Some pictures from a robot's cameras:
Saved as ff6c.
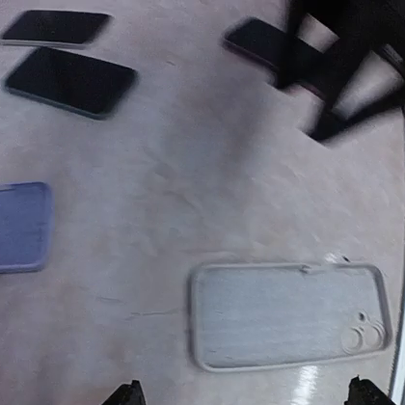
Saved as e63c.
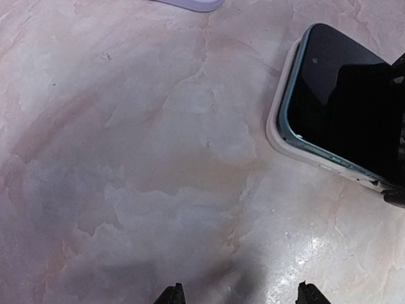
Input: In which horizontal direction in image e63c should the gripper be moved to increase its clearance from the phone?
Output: left
